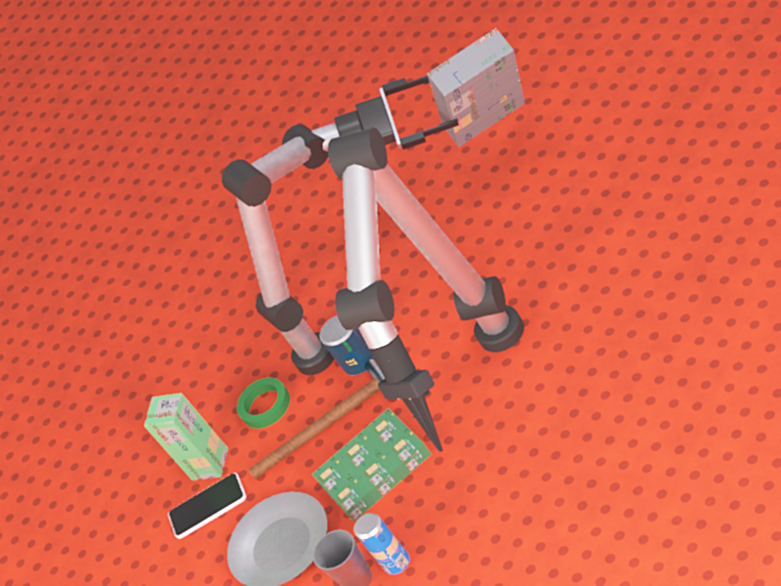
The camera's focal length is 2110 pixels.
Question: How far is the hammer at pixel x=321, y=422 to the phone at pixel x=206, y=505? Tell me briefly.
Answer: About 0.28 meters.

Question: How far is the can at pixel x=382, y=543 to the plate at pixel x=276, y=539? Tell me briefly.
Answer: About 0.32 meters.

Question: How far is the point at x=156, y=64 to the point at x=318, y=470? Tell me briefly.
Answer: About 1.49 meters.

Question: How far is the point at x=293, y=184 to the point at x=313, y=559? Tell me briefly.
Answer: About 1.11 meters.

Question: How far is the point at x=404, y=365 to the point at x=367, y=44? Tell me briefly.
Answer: About 1.42 meters.

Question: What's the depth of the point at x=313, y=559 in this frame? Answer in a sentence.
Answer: It's roughly 3.81 meters from the lens.

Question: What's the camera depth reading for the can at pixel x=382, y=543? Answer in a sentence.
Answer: It's 3.77 meters away.

